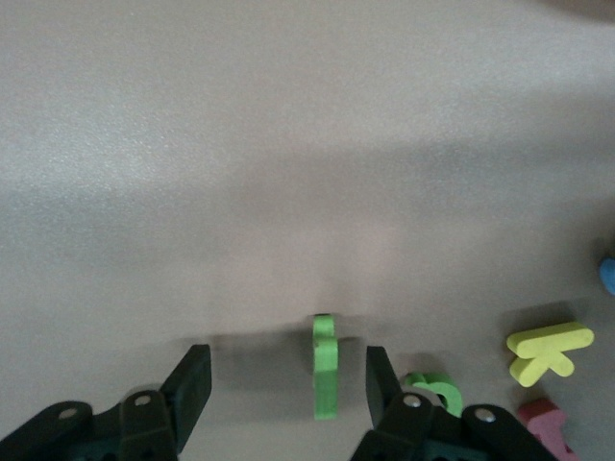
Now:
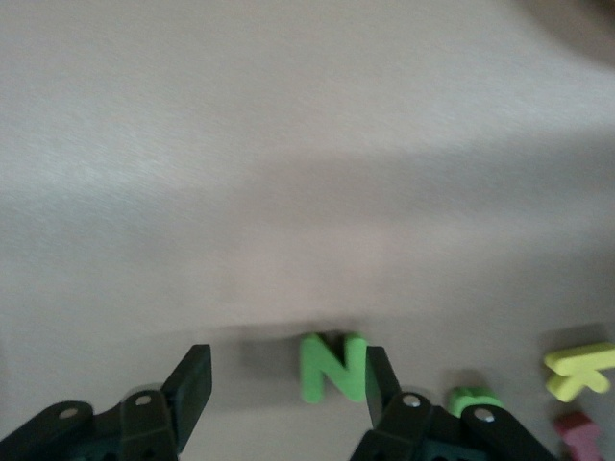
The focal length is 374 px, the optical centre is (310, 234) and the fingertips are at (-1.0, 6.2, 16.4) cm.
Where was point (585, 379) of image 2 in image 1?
[549, 362]
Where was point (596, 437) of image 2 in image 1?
[562, 424]
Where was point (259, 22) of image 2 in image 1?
out of view
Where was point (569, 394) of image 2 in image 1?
[531, 378]
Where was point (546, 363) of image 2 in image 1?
[508, 345]
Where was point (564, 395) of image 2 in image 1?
[526, 379]
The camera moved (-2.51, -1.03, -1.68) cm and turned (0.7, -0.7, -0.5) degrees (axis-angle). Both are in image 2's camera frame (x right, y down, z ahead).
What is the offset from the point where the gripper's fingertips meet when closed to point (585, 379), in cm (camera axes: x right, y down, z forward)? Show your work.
Match in image 1: (549, 362)
Lens distortion: small
Without the rotation = (549, 362) rotated by (-0.7, 0.7, 0.5) degrees = (555, 370)
Disparity in x = 555 - 585 = -30 px
Pixels from centre = 555 - 310 = 245 px
Depth = (focal length * move right - pixels from centre * move ahead) / disparity = (374 * (-2.51) - 245 * (-1.68)) / (-30) = (-938.74 - (-411.6)) / (-30) = -527.14 / (-30) = 17.6 cm
Right of the camera ~ 13.1 cm
Down from the camera ~ 6.9 cm
From the fingertips = (right, down, depth) - fingertips = (13.1, 6.9, 17.6) - (-1.0, 6.2, 16.4) = (14.1, 0.7, 1.2) cm
Would closing now pinch that exact spot? no
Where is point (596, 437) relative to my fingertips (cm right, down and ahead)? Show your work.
Match in image 1: (562, 424)
Lens distortion: small
Without the rotation = (562, 424) rotated by (-0.7, 0.7, 0.5) degrees = (569, 434)
Disparity in x = 569 - 596 = -27 px
Pixels from centre = 569 - 310 = 259 px
Depth = (focal length * move right - pixels from centre * move ahead) / disparity = (374 * (-2.51) - 259 * (-1.68)) / (-27) = (-938.74 - (-435.12)) / (-27) = -503.62 / (-27) = 18.7 cm
Right of the camera = (x - centre x) * depth / focal length = (596 - 310) * 18.7 / 374 = 14.3 cm
Down from the camera = (y - centre y) * depth / focal length = (437 - 234) * 18.7 / 374 = 10.2 cm
From the fingertips = (right, down, depth) - fingertips = (14.3, 10.2, 18.7) - (-1.0, 6.2, 16.4) = (15.3, 4.0, 2.3) cm
Would closing now pinch that exact spot? no
